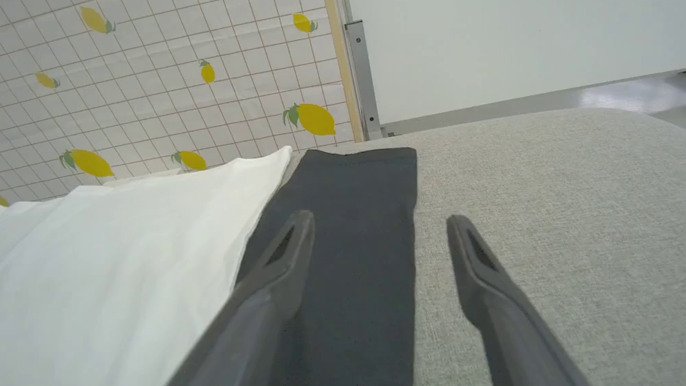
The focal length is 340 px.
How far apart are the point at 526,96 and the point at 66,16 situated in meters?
1.157

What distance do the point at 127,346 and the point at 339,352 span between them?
0.111 metres

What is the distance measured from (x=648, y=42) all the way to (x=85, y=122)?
1514mm

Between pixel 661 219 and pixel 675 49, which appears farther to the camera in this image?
pixel 675 49

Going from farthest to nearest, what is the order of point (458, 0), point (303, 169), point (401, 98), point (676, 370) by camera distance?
point (401, 98), point (458, 0), point (303, 169), point (676, 370)

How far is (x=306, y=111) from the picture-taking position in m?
0.812

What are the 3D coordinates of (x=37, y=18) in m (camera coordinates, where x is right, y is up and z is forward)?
(-0.626, 0.359, 0.696)

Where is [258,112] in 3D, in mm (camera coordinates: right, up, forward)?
(-201, 192, 816)

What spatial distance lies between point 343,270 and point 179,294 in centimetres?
9.5

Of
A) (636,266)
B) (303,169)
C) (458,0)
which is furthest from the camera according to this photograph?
(458,0)

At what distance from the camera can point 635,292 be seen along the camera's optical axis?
0.140 meters

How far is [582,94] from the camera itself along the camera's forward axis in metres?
0.966

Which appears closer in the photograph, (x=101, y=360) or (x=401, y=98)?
(x=101, y=360)

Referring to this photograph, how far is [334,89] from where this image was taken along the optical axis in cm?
78.1

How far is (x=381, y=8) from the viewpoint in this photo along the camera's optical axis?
0.850 m

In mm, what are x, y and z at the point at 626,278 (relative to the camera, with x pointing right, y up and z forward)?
(134, -41, 147)

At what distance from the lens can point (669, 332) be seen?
12.2 centimetres

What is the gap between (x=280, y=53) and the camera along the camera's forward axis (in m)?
0.737

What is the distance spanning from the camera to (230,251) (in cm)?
21.7

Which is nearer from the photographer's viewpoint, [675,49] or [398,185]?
[398,185]

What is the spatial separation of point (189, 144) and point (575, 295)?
0.887 meters

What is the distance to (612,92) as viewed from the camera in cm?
95.8

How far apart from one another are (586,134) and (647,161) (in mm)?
51
